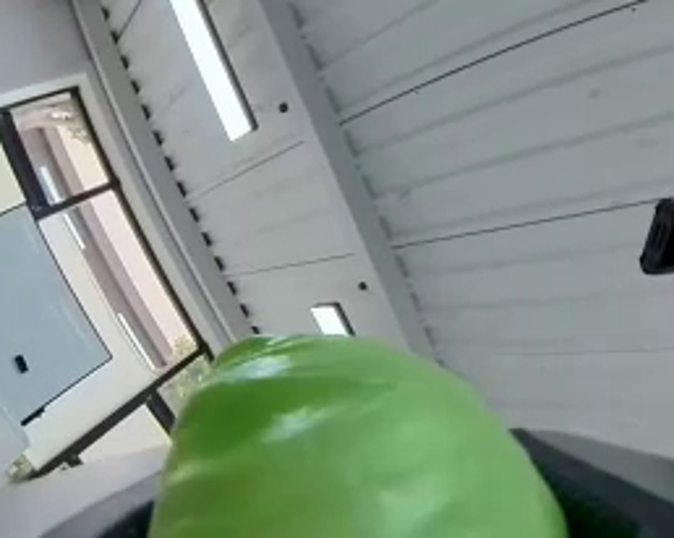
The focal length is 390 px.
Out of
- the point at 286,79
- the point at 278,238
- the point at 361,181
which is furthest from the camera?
the point at 278,238

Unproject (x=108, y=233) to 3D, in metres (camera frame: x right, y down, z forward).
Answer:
(-1.947, -0.285, 3.126)

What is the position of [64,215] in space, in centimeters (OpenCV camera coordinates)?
(-221.2, -41.2, 285.7)

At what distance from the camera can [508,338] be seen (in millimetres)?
1983

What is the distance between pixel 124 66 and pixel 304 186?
6.763ft

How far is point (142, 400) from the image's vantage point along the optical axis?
10.431ft

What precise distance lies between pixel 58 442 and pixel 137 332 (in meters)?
1.108

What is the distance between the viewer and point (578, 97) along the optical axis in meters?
1.244

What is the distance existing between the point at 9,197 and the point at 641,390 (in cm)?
430.8

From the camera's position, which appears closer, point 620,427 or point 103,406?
point 620,427

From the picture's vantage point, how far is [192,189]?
10.115 ft

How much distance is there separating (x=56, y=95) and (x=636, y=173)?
13.032 feet

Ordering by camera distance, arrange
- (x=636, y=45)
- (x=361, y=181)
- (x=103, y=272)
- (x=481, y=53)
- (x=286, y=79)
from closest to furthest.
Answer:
(x=636, y=45), (x=481, y=53), (x=286, y=79), (x=361, y=181), (x=103, y=272)

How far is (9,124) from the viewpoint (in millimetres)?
2511

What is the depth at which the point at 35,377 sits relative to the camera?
84.04 inches

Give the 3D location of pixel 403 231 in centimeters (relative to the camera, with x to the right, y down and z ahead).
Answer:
(34.9, -19.9, 204.3)

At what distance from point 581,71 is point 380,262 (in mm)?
1281

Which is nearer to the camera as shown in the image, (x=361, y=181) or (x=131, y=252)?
(x=361, y=181)

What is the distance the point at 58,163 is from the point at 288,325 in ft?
7.664

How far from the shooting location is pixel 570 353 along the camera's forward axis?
1.793 metres

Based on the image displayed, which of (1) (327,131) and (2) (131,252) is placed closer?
(1) (327,131)

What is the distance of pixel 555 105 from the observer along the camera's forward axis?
1.312m

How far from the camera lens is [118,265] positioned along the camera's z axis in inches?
125.23
